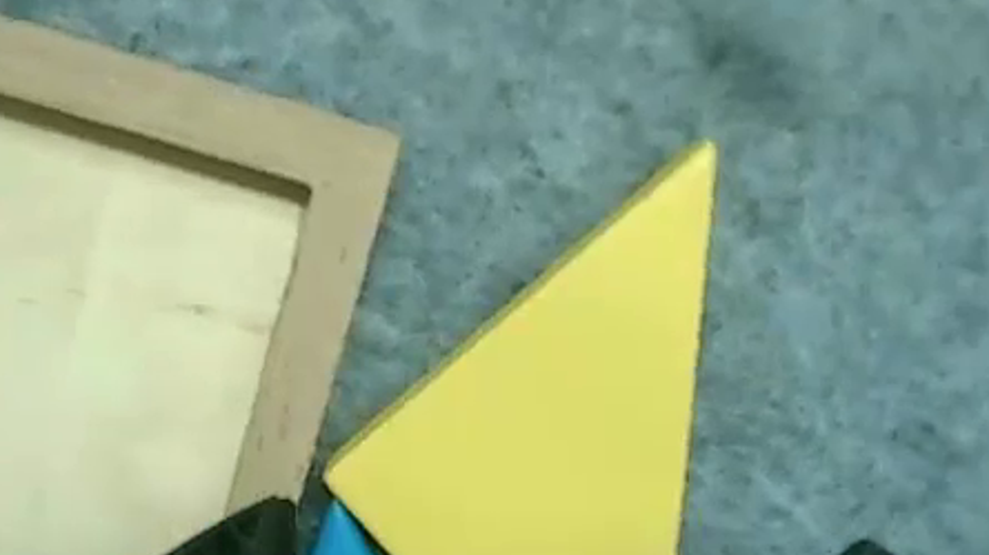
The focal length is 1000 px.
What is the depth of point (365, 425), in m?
0.142
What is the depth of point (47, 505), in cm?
14.0
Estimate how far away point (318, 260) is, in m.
0.129
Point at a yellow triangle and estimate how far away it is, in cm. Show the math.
Position in the image: (518, 482)
Endpoints: (346, 446), (684, 482)
Size in pixels = sqrt((684 - 346)**2 + (482 - 446)**2) = 340 px
True size ~ 4.5 cm
Distance from the camera = focal length * true size / size in pixels = 1000 * 4.5 / 340 = 13.2 cm
